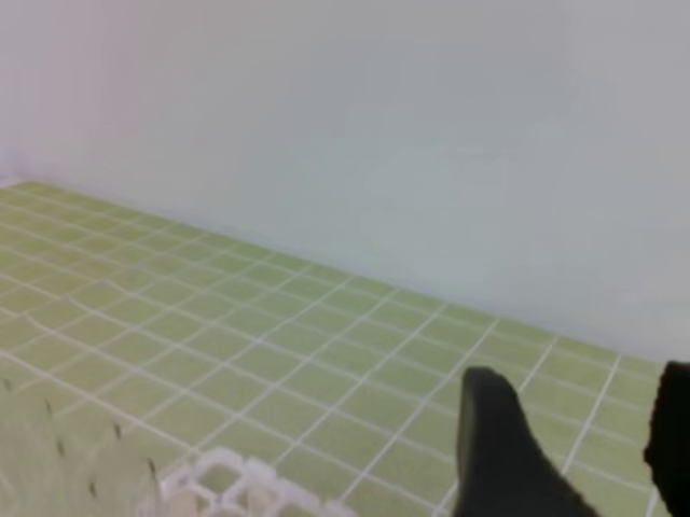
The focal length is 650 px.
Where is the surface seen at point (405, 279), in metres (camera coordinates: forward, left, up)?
(0.592, -0.066, -0.002)

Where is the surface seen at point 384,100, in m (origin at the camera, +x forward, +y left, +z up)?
(0.541, -0.042, 0.146)

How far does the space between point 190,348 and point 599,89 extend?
1.123 feet

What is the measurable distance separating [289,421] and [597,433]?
7.58 inches

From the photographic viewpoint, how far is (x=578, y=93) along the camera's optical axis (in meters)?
0.460

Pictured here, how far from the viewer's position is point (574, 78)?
458mm

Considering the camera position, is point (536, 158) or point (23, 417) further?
point (536, 158)

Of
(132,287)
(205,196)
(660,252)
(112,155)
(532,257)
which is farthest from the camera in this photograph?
(112,155)

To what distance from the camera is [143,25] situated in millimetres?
652

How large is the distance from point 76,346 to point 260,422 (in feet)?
0.555

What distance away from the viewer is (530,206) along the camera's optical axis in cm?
50.8

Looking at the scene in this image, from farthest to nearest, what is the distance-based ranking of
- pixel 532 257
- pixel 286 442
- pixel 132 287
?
1. pixel 132 287
2. pixel 532 257
3. pixel 286 442

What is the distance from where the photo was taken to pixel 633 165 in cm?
45.8

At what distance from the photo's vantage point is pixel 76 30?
2.325 feet

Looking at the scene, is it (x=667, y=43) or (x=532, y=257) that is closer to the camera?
(x=667, y=43)

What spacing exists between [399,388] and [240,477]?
0.193 metres

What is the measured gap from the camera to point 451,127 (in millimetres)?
519

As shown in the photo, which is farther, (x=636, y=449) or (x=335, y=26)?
(x=335, y=26)

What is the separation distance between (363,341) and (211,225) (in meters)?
0.275

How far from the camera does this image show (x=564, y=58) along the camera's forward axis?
1.497 ft

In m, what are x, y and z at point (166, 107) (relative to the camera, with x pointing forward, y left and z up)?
(0.677, 0.171, 0.175)

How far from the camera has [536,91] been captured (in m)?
0.475

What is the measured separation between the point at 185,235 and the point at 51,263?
135mm
